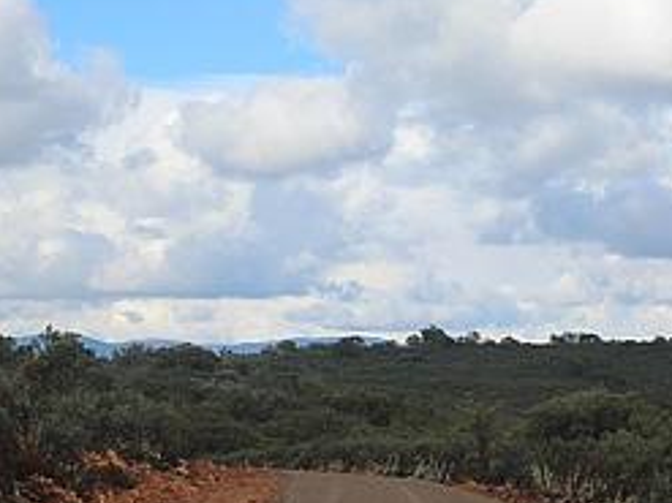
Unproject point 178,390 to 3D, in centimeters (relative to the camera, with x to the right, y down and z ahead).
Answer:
(-645, 567, 6025)

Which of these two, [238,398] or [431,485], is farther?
[238,398]

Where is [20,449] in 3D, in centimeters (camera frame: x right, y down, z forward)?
(-460, 289, 2135)

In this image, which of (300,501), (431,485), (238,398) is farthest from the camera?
(238,398)

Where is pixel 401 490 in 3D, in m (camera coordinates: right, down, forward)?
(1.20, 4.41, 27.32)

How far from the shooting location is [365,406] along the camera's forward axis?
6249cm

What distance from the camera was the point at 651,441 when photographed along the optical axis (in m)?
27.1

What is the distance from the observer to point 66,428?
24299 millimetres

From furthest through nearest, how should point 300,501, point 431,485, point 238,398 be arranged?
point 238,398 → point 431,485 → point 300,501

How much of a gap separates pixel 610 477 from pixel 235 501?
22.6ft

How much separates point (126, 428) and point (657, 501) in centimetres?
1427

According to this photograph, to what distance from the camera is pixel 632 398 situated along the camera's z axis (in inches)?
1577

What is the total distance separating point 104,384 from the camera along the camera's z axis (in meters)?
40.7

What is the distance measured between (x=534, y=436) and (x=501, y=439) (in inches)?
38.0

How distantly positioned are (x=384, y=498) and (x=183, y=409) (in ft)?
89.5

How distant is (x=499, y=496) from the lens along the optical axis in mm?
28203

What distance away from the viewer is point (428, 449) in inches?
1663

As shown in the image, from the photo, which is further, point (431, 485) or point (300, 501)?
point (431, 485)

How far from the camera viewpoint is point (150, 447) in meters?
32.7

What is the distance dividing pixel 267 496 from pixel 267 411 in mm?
33040

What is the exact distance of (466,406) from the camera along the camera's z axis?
66029 mm

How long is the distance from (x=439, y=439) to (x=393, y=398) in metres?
19.6
